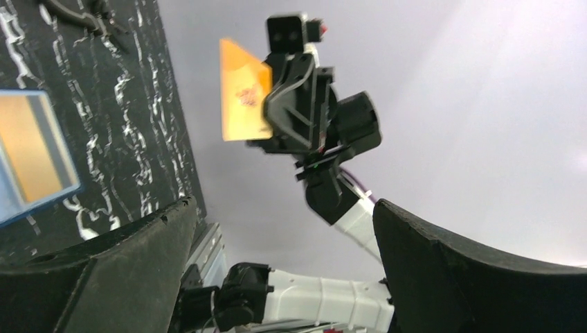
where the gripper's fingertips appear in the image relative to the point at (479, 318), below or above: above
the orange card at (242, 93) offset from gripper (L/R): 1in left
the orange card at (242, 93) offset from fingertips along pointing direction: 3in
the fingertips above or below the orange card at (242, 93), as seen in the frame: below
